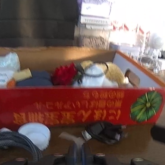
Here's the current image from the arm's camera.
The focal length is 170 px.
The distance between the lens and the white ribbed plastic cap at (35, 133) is 20.8 cm.
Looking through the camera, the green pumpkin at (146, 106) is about 25.8 cm away.
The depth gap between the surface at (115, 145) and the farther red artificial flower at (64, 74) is 7.2 cm.
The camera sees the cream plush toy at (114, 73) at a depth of 35.2 cm.
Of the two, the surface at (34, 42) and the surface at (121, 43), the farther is the surface at (121, 43).
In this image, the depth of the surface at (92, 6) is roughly 51.6 cm.
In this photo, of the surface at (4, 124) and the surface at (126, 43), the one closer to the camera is the surface at (4, 124).
